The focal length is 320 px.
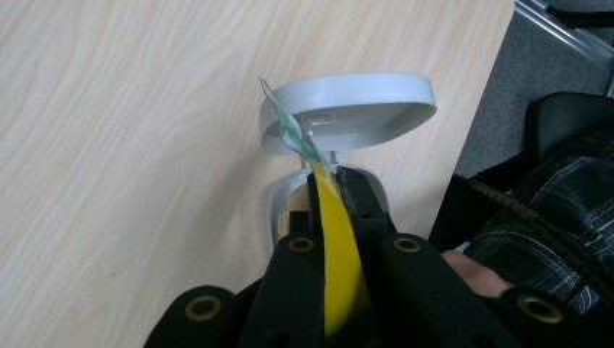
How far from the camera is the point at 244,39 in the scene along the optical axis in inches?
11.25

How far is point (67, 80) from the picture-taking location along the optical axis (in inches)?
10.10

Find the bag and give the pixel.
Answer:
(336, 245)

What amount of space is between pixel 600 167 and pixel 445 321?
0.323 meters

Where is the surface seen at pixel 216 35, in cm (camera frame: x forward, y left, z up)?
(28.1, 8.1, 12.5)

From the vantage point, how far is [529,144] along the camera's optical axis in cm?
33.7

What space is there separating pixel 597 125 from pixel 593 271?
0.177 metres

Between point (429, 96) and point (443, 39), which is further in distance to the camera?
point (443, 39)

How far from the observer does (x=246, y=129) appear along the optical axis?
0.919 feet

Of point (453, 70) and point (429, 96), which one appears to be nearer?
point (429, 96)

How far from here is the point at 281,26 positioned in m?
0.293

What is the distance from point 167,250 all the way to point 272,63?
18.8cm

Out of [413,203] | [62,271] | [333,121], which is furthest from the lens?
[413,203]

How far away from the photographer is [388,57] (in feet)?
1.022

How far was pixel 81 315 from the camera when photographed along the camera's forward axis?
0.803 ft

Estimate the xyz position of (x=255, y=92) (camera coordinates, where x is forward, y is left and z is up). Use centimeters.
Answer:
(28.4, 4.6, 7.4)

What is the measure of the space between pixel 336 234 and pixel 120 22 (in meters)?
0.291

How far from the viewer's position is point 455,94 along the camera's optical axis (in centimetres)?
32.2
